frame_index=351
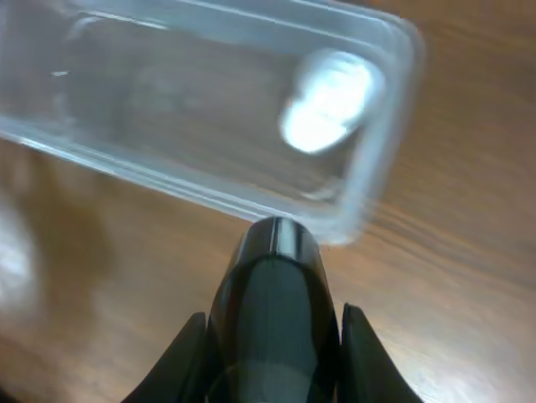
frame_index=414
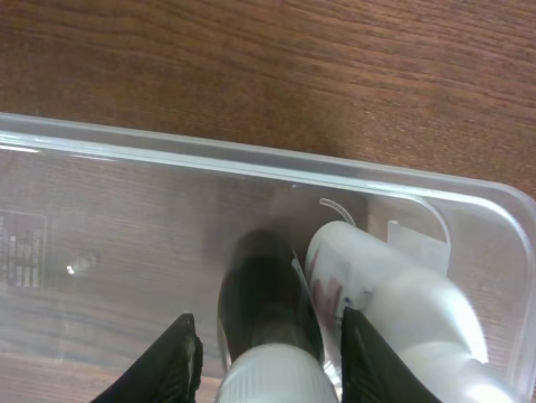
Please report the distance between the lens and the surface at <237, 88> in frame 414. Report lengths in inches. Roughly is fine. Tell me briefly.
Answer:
Estimated at 7 inches.
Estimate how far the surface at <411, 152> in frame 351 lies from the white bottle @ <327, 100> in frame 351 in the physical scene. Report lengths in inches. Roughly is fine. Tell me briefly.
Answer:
Roughly 3 inches in a straight line.
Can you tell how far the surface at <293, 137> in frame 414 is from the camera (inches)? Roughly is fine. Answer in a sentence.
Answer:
The depth is 7 inches.
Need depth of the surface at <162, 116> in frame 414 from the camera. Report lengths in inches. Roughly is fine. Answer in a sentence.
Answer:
That's 7 inches.
